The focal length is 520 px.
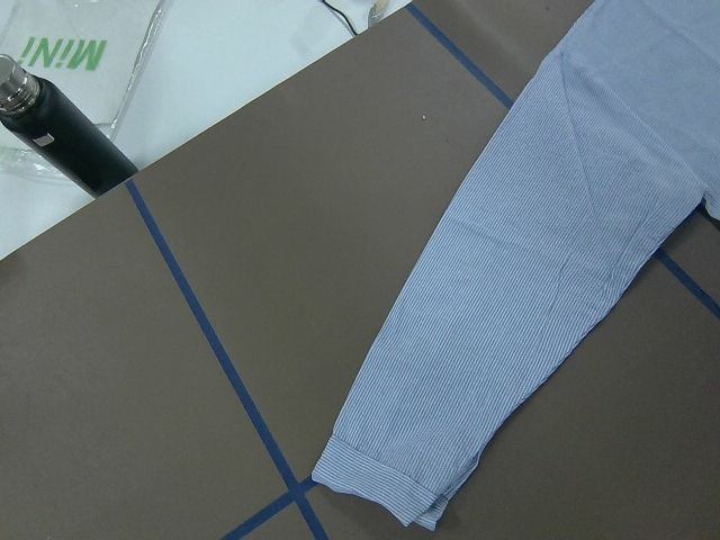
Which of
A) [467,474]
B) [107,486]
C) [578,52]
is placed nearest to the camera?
[467,474]

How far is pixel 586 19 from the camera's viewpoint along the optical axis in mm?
599

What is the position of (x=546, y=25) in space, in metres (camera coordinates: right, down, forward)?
(0.215, -0.288, 0.607)

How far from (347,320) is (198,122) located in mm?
414

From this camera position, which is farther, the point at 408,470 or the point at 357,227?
the point at 357,227

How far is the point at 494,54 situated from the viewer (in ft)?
1.976

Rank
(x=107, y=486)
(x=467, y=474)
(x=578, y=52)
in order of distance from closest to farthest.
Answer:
(x=467, y=474)
(x=107, y=486)
(x=578, y=52)

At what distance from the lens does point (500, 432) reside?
1.514 ft

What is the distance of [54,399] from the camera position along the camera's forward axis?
529mm

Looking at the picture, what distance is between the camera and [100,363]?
1.759 ft

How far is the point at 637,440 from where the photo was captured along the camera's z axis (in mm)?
441

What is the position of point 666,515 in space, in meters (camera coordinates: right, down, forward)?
(0.247, 0.196, 0.419)

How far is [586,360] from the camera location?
1.544 ft

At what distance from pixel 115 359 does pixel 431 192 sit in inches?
14.54

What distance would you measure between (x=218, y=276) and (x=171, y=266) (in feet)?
0.186

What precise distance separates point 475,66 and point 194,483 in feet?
1.737

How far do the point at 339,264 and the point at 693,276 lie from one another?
13.18 inches

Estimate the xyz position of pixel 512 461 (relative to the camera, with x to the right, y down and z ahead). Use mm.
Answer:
(131, 163, 452)

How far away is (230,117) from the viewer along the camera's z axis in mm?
626

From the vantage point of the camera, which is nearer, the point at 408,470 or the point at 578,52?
the point at 408,470

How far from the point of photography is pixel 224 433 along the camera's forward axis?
0.494 meters

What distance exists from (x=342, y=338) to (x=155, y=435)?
0.202 m
